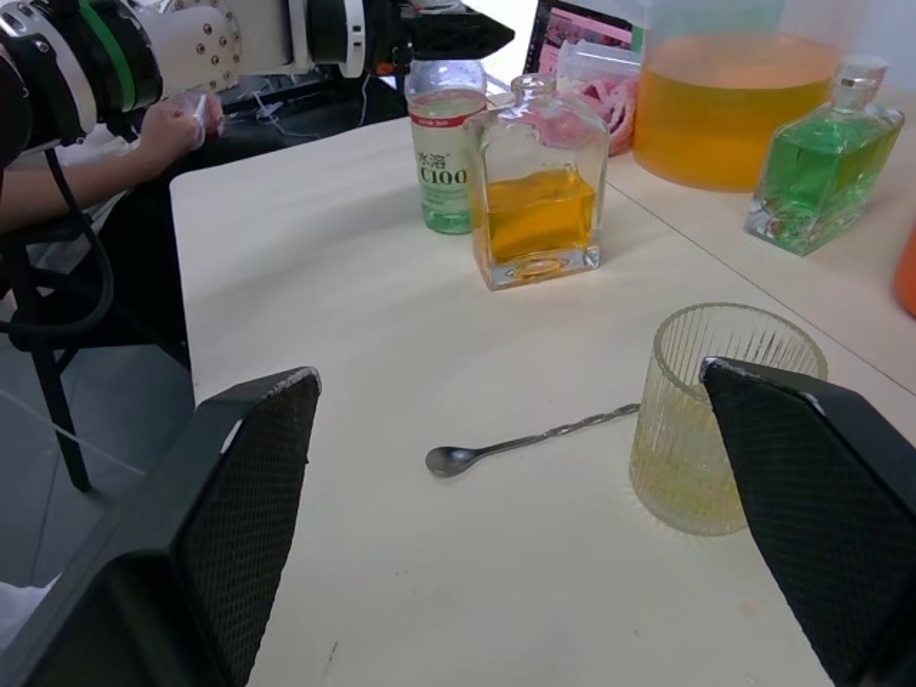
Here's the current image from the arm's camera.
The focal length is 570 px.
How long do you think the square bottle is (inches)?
5.6

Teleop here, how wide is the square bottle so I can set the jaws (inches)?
3.7

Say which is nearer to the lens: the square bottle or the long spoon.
long spoon

